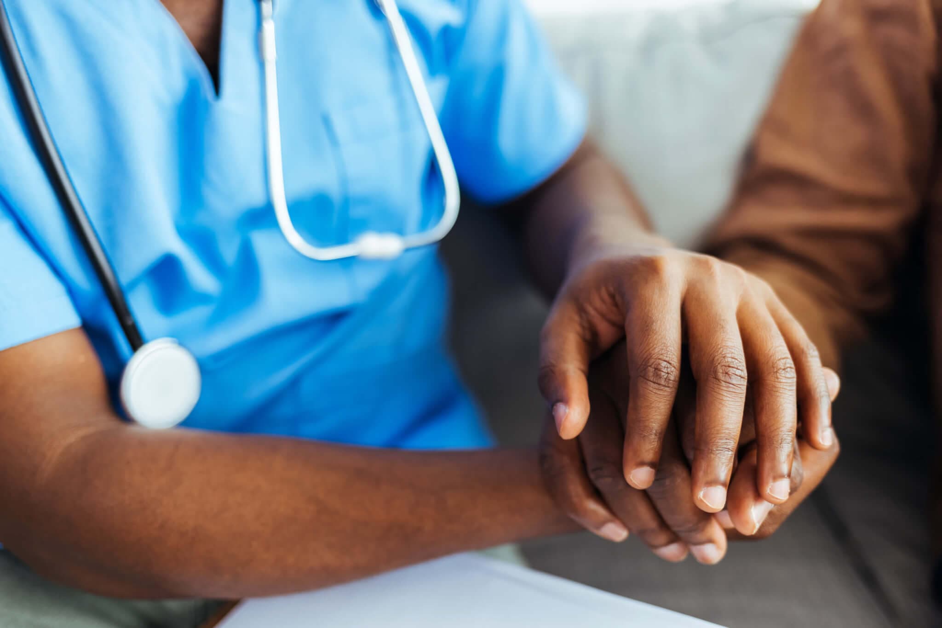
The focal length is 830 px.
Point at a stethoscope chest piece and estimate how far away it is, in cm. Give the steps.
Pixel: (160, 384)
Endpoints: (149, 426), (172, 340)
Size in pixels = sqrt((172 - 149)^2 + (426 - 340)^2) = 89 px
True size: about 4.5 cm
Distance from the camera = focal length * true size / size in pixels = 830 * 4.5 / 89 = 42.0 cm
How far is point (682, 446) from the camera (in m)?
0.385
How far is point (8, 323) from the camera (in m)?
0.378
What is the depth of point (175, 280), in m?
0.434
